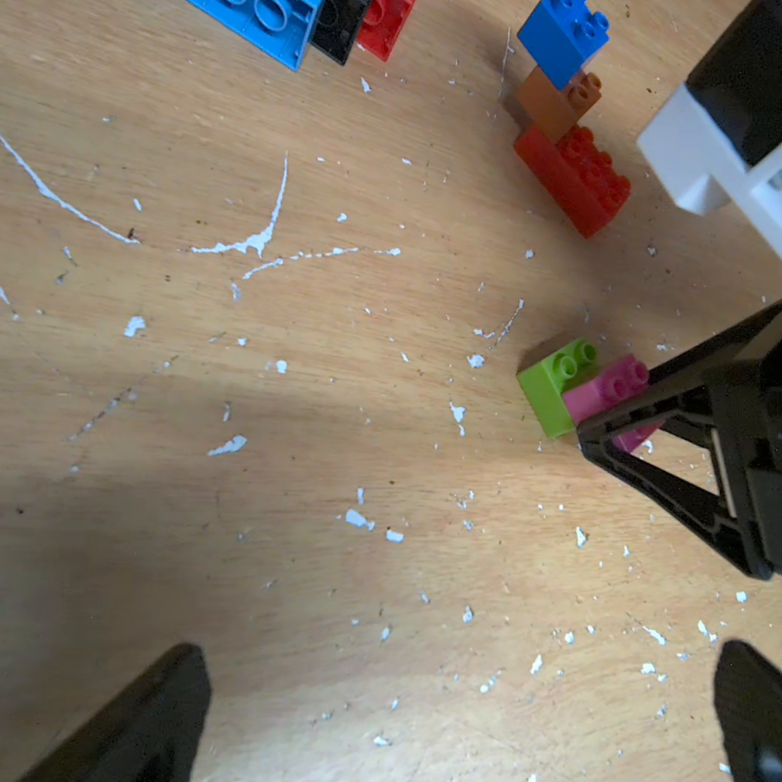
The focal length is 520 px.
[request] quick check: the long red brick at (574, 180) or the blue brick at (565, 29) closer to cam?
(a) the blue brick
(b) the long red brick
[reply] a
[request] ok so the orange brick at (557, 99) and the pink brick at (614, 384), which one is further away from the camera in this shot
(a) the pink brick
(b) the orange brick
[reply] b
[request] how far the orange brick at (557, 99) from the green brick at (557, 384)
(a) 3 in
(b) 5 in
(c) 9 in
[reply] b
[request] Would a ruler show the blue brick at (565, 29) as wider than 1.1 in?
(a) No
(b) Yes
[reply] b
